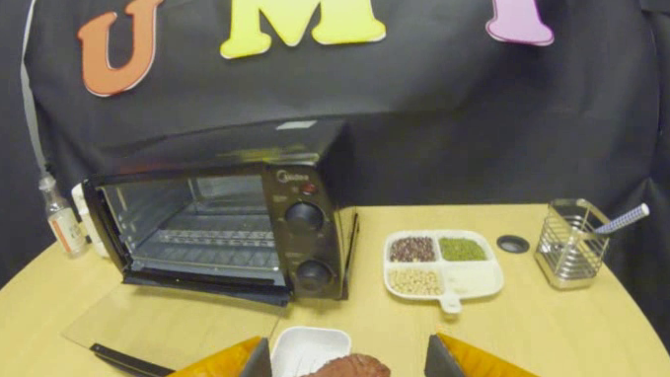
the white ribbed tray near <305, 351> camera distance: 26.6 centimetres
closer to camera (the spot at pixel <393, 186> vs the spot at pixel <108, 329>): The spot at pixel <108, 329>
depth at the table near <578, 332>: 24.1 centimetres
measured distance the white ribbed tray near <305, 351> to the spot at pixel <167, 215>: 37.3 centimetres
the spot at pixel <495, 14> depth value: 49.9 centimetres
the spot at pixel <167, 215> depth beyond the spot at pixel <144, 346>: 20.8 centimetres
